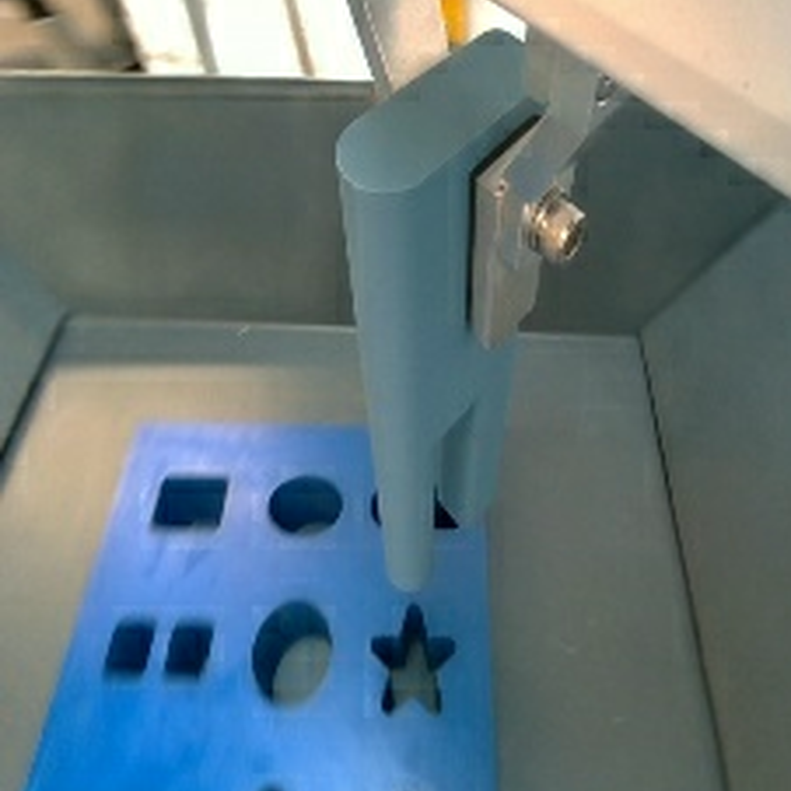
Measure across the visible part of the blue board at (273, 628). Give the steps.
Actual size ≈ 22.5 cm
Edges: (78, 628), (488, 628)
Size in the image = 488 − 78 = 410 px
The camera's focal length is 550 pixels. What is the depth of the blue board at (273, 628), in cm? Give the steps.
Distance from the camera = focal length × actual size ÷ size in the image = 550 × 22.5 ÷ 410 = 30.2 cm
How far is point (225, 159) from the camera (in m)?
0.398
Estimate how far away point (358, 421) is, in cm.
42.1
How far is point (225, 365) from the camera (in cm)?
44.4
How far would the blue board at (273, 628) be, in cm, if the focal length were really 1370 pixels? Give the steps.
Distance from the camera = focal length × actual size ÷ size in the image = 1370 × 22.5 ÷ 410 = 75.2 cm
